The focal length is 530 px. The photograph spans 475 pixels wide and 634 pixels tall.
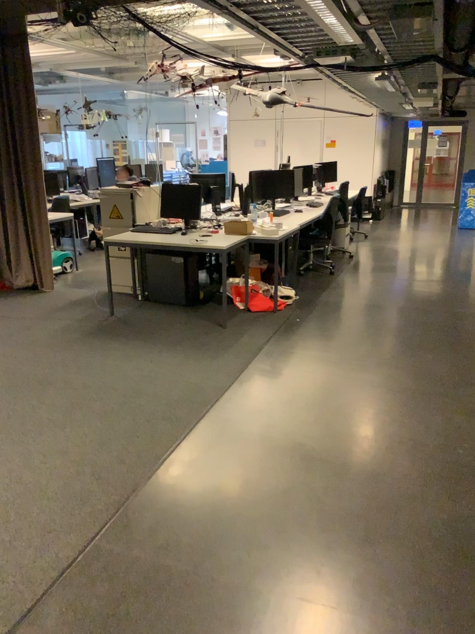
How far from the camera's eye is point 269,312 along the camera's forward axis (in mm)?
4941

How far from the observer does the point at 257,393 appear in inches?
133

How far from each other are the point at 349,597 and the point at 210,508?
0.70 m

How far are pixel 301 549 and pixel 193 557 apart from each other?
0.42 metres

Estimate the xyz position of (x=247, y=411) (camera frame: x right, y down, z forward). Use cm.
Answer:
(7, 61, 316)

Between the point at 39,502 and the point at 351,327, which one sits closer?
the point at 39,502

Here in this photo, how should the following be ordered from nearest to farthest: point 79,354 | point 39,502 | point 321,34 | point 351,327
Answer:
point 39,502 < point 321,34 < point 79,354 < point 351,327

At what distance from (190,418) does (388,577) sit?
4.75 feet

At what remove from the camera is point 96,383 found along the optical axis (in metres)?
3.50

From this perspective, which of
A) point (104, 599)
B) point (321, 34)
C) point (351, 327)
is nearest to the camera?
point (104, 599)

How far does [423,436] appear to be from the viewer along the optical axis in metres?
2.84

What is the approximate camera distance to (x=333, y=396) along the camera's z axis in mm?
3332

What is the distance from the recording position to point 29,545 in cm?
208

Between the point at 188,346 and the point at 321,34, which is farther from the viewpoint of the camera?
the point at 188,346

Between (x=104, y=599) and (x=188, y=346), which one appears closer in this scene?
(x=104, y=599)

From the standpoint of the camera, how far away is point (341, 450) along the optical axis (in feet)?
8.93

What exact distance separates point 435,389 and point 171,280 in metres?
2.61

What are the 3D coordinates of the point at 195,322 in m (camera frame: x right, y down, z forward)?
(-0.36, 0.11, 4.69)

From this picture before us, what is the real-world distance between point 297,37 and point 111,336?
8.56 ft

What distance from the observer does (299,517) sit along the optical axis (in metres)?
2.23

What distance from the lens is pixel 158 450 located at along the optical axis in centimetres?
273

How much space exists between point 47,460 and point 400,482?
1.72 m

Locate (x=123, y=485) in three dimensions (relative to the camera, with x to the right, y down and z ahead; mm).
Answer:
(-524, 813, 2449)
